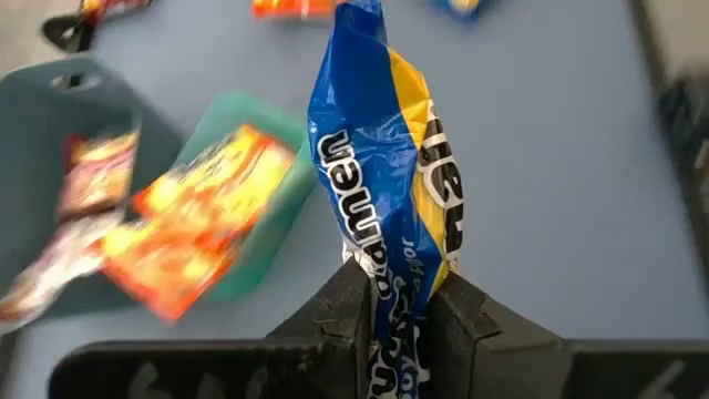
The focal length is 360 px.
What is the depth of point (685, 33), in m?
0.333
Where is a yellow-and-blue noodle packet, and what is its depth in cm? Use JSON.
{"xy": [380, 147], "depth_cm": 8.2}
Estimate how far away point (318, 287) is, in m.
0.359
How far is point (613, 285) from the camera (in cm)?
29.3
